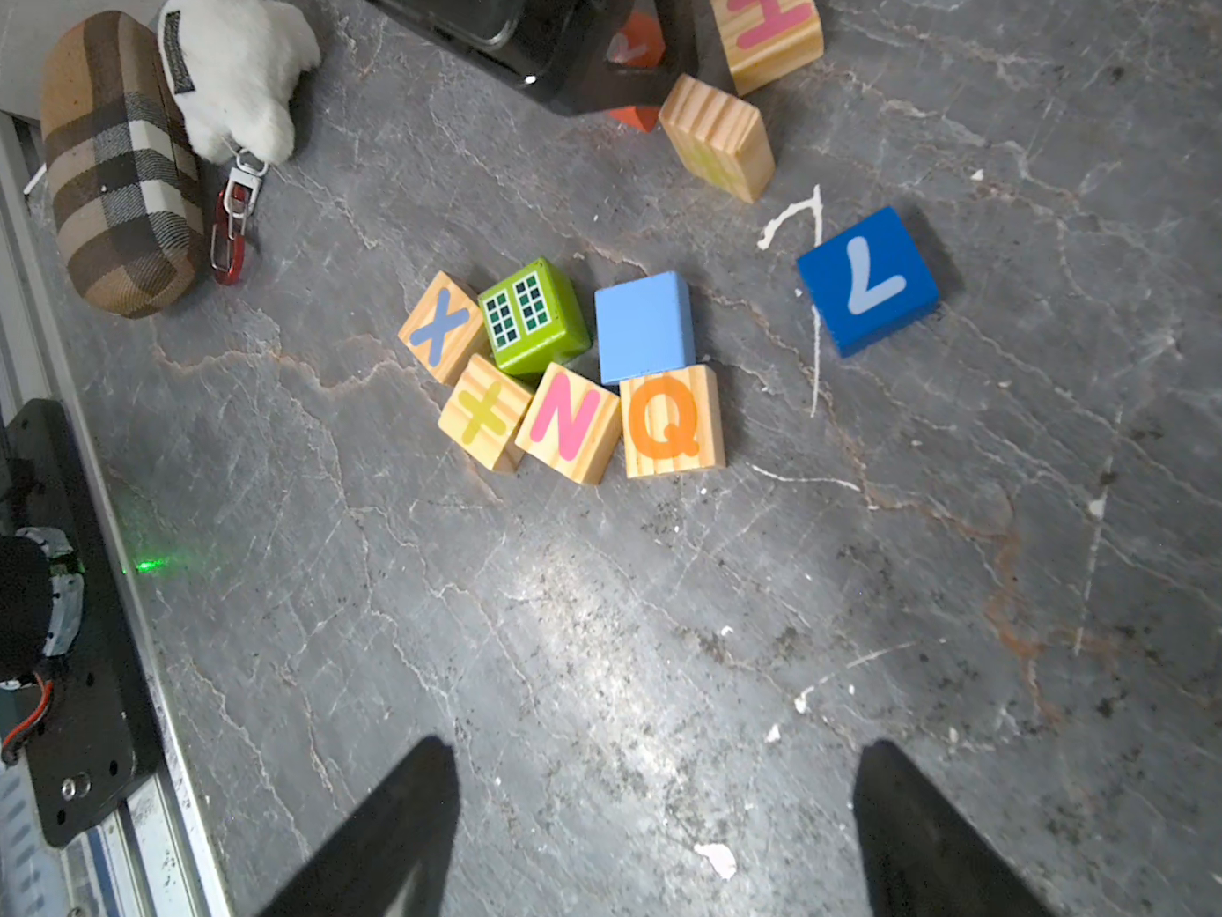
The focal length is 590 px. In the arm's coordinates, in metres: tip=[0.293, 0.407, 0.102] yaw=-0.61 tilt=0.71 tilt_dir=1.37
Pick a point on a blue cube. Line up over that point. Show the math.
Blue cube: pixel (644, 325)
Where the gripper would land: (762, 660)
Error right in the picture ≈ -0.033 m
Error up in the picture ≈ 0.096 m
Picture right, in the arm's axes = (cos(yaw), sin(yaw)) = (cos(-0.61), sin(-0.61)) = (0.820, -0.573)
Picture up, in the arm's axes = (-sin(yaw), cos(yaw)) = (0.573, 0.820)
Move = error right × picture right + error up × picture up = -0.033 × (0.820, -0.573) + 0.096 × (0.573, 0.820) = (0.028, 0.098) m
New position = tip + move = (0.293, 0.407) + (0.028, 0.098) = (0.321, 0.505) m
Length of the move = √(0.028² + 0.098²) = 0.102 m
Already lined up (within 0.02 m)? 0.102 ≥ 0.02, so no
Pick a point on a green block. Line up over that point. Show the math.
Green block: pixel (533, 318)
Where the gripper would land: (762, 660)
Error right in the picture ≈ -0.072 m
Error up in the picture ≈ 0.101 m
Picture right, in the arm's axes = (cos(yaw), sin(yaw)) = (cos(-0.61), sin(-0.61)) = (0.820, -0.573)
Picture up, in the arm's axes = (-sin(yaw), cos(yaw)) = (0.573, 0.820)
Move = error right × picture right + error up × picture up = -0.072 × (0.820, -0.573) + 0.101 × (0.573, 0.820) = (-0.001, 0.124) m
New position = tip + move = (0.293, 0.407) + (-0.001, 0.124) = (0.292, 0.531) m
Length of the move = √((-0.001)² + 0.124²) = 0.124 m
Already lined up (within 0.02 m)? 0.124 ≥ 0.02, so no
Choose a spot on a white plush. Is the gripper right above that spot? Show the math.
White plush: pixel (246, 39)
Where the gripper would land: (762, 660)
Error right in the picture ≈ -0.208 m
Error up in the picture ≈ 0.227 m
Picture right, in the arm's axes = (cos(yaw), sin(yaw)) = (cos(-0.61), sin(-0.61)) = (0.820, -0.573)
Picture up, in the arm's axes = (-sin(yaw), cos(yaw)) = (0.573, 0.820)
Move = error right × picture right + error up × picture up = -0.208 × (0.820, -0.573) + 0.227 × (0.573, 0.820) = (-0.040, 0.305) m
New position = tip + move = (0.293, 0.407) + (-0.040, 0.305) = (0.253, 0.712) m
Length of the move = √((-0.040)² + 0.305²) = 0.308 m
Lined up (within 0.02 m)? 0.308 ≥ 0.02, so no
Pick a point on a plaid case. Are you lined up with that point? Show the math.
Plaid case: pixel (122, 159)
Where the gripper would land: (762, 660)
Error right in the picture ≈ -0.283 m
Error up in the picture ≈ 0.190 m
Picture right, in the arm's axes = (cos(yaw), sin(yaw)) = (cos(-0.61), sin(-0.61)) = (0.820, -0.573)
Picture up, in the arm's axes = (-sin(yaw), cos(yaw)) = (0.573, 0.820)
Move = error right × picture right + error up × picture up = -0.283 × (0.820, -0.573) + 0.190 × (0.573, 0.820) = (-0.123, 0.318) m
New position = tip + move = (0.293, 0.407) + (-0.123, 0.318) = (0.170, 0.725) m
Length of the move = √((-0.123)² + 0.318²) = 0.341 m
Lined up (within 0.02 m)? 0.341 ≥ 0.02, so no
